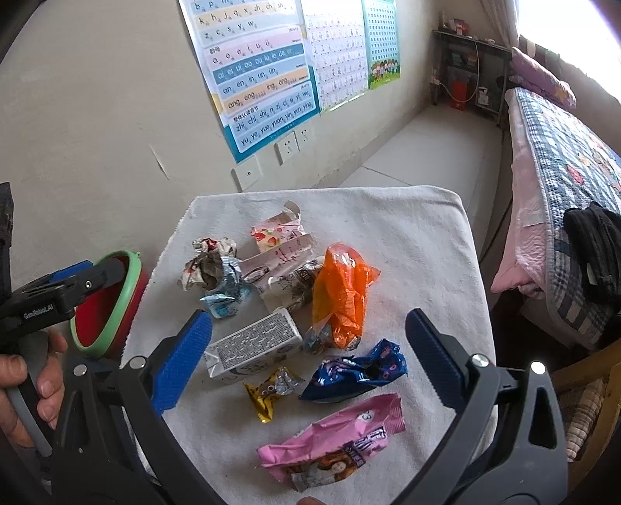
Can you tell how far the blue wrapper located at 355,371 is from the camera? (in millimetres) approx. 214 millimetres
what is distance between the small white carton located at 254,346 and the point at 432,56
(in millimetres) approx. 2297 millimetres
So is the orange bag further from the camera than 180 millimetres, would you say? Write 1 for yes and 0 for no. 1
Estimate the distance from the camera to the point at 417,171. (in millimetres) approx. 1131 millimetres
